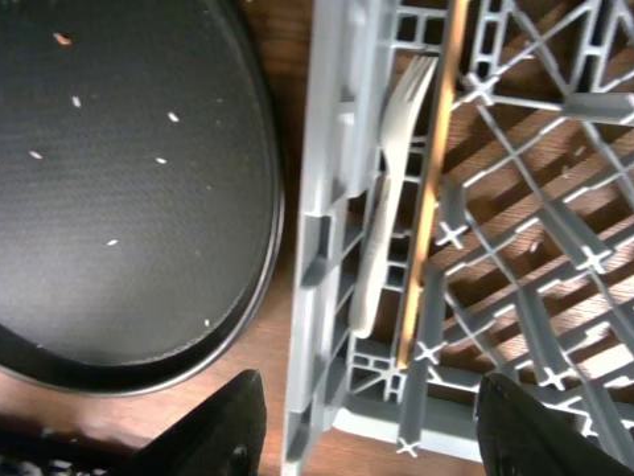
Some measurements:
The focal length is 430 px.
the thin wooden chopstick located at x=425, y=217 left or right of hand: right
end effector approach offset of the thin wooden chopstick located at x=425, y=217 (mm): 148
